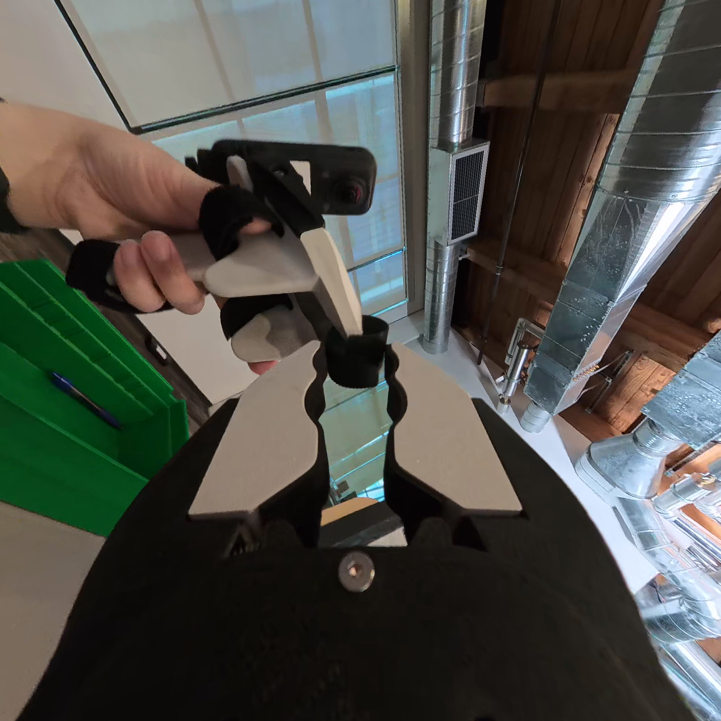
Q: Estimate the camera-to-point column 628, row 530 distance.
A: ~7.4 feet.
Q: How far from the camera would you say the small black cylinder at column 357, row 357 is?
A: ~0.4 feet.
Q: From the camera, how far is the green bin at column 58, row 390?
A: ~1.4 feet.
